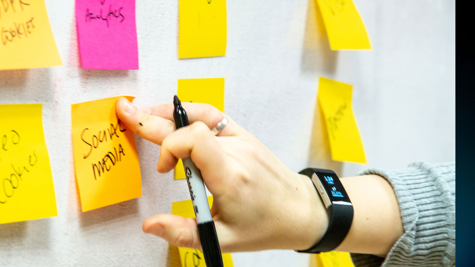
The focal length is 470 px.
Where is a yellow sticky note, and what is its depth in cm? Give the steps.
Position in the image: (103, 155)
Edge pixels: (95, 100), (112, 204)
Size in pixels = sqrt((112 - 95)^2 + (204 - 100)^2) = 105 px
Physical size ≈ 7.5 cm
Distance from the camera = focal length * physical size / size in pixels = 470 * 7.5 / 105 = 33.6 cm
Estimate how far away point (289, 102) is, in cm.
43.8
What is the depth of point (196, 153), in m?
0.297
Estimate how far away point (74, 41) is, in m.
0.322
